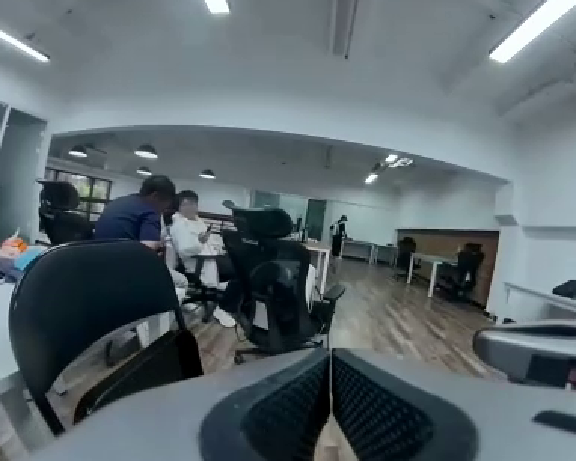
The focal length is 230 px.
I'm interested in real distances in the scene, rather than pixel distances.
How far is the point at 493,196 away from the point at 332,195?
3550mm

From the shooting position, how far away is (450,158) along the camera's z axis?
2557 mm

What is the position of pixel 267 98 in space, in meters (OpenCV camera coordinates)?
(-0.327, -1.837, 2.961)

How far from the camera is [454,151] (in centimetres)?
254.5

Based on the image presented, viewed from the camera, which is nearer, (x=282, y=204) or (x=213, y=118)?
(x=213, y=118)

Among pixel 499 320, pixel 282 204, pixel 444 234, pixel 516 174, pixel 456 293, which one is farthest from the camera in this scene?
pixel 282 204

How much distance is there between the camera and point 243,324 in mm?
1326

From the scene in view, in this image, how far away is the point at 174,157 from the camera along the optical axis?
5696 millimetres

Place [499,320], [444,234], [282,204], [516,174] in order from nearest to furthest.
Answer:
[499,320] < [516,174] < [444,234] < [282,204]

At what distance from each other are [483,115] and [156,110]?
5086 mm

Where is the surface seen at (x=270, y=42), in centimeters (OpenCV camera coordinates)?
(-35.0, -276.4, 285.5)

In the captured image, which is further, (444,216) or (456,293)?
(444,216)

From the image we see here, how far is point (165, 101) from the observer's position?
3238 millimetres

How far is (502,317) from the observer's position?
1718mm

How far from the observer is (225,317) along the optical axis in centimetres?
219.5

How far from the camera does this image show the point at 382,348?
1.849 meters

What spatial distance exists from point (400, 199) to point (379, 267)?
6.029 ft

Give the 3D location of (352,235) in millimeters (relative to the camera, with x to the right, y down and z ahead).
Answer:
(1616, 132, 5588)

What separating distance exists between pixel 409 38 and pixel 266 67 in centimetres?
198.5

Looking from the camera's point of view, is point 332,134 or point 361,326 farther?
point 332,134

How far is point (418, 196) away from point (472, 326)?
12.186ft

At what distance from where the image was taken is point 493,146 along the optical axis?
2.435 m

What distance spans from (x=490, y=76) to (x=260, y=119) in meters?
3.233
